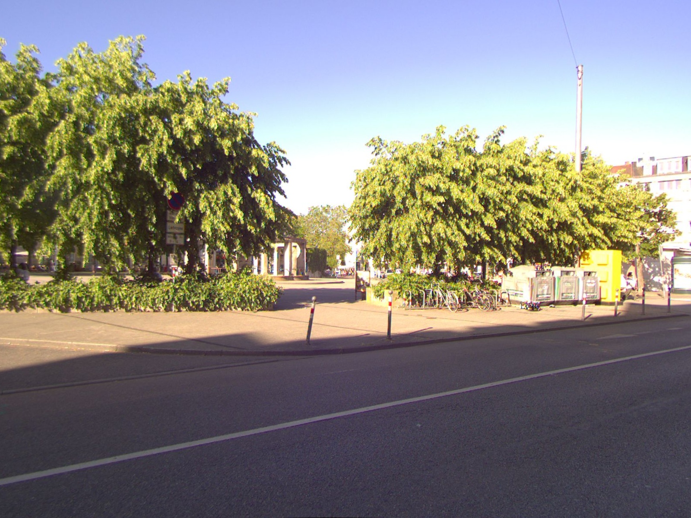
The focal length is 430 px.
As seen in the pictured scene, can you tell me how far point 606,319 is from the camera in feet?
46.1

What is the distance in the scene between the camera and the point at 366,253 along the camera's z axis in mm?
18054

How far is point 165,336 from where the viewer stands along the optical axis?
878 centimetres

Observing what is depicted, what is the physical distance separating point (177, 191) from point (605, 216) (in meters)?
18.7

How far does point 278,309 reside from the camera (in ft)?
45.1

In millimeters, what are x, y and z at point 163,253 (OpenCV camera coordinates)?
(-6115, -187, 14109)

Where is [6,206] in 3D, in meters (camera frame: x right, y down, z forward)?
(-9.06, -1.33, 11.06)

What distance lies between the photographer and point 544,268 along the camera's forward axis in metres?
17.5

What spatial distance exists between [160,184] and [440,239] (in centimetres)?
979

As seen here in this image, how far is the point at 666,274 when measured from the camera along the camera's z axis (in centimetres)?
3343

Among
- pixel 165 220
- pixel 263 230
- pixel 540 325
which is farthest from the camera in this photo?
pixel 263 230

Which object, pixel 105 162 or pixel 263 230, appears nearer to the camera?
pixel 105 162

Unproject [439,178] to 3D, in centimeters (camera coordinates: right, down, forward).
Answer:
(338, -277, 1546)

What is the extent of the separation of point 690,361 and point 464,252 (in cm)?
977

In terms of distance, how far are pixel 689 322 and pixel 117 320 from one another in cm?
1640

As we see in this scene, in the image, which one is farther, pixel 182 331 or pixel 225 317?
pixel 225 317

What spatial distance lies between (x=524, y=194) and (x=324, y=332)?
484 inches

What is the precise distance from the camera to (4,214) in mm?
12127

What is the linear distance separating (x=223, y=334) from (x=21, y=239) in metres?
8.19

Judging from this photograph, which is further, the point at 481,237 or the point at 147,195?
the point at 481,237

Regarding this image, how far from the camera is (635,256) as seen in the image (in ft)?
105

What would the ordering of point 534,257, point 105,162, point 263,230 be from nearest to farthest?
point 105,162 → point 263,230 → point 534,257

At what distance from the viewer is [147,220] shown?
12.5 meters
